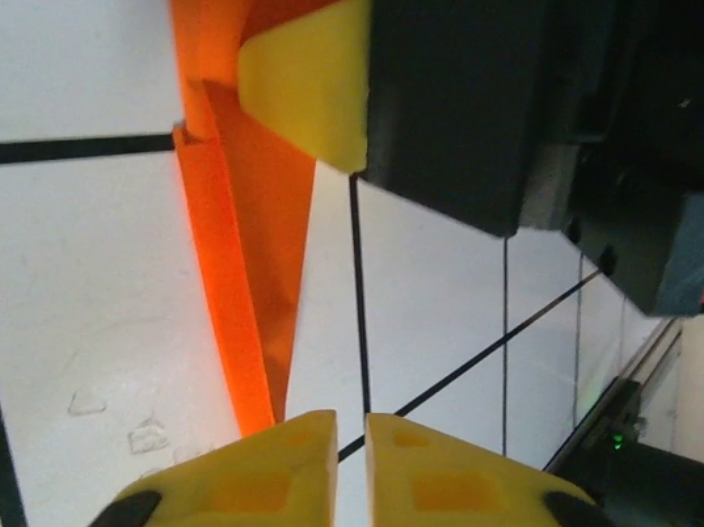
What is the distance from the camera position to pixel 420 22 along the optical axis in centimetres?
9.1

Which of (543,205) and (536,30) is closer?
(536,30)

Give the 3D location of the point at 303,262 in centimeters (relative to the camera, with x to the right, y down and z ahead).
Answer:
(-1.3, 0.0, 14.3)

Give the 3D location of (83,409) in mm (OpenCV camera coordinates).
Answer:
(-54, 29, 103)

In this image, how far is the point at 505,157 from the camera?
0.333ft

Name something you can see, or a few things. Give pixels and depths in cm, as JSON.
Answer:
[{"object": "paper plane", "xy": [254, 260], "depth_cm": 12.9}]

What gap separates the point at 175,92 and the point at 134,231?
31mm

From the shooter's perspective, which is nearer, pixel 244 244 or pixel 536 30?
pixel 536 30

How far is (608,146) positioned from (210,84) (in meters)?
0.086

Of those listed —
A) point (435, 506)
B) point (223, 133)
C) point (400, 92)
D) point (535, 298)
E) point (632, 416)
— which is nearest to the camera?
point (435, 506)

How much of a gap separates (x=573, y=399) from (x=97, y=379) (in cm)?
30.6

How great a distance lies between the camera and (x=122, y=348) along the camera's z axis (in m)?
0.108

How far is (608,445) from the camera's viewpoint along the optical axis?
0.355m

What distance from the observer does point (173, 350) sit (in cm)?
11.7

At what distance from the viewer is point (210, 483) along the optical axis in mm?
67

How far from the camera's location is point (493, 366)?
0.241 metres

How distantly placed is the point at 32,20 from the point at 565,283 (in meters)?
0.282

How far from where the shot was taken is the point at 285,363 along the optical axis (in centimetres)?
14.1
